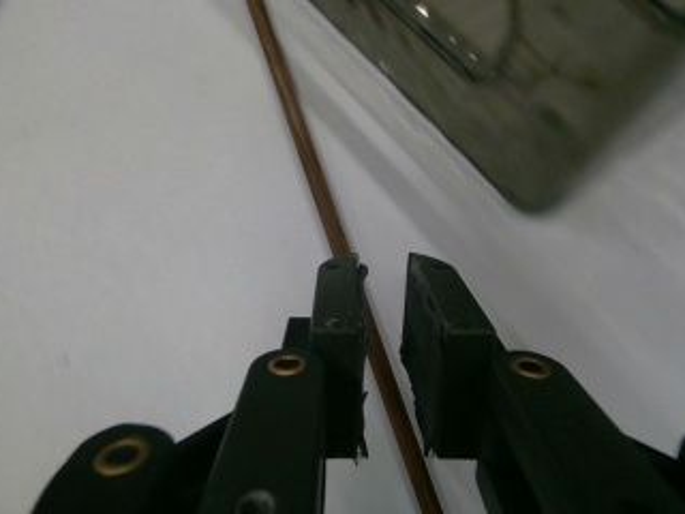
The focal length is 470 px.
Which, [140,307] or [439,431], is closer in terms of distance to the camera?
[439,431]

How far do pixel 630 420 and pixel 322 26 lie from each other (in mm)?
170

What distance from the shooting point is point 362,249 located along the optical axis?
14.9cm

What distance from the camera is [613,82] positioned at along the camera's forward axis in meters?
0.101

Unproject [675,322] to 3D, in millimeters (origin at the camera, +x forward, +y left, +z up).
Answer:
(139, -99, -20)

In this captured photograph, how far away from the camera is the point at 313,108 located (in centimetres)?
16.7

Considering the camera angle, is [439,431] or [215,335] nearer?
[439,431]

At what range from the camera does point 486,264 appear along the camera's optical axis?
14.7 cm

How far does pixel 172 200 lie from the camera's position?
0.498ft

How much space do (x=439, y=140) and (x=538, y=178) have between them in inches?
1.53

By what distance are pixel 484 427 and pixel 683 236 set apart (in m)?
0.119

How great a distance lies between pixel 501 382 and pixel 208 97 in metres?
0.146

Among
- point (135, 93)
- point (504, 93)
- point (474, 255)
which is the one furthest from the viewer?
point (135, 93)

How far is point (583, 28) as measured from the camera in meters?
0.098

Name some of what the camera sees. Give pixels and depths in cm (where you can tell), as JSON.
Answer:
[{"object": "thin brown chopstick", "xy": [311, 161], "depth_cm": 15.9}, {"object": "smoky clear bin", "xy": [512, 97]}]

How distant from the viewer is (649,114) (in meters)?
0.165

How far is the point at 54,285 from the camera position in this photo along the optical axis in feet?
0.464

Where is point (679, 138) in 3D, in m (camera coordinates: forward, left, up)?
(0.162, -0.117, 0.041)
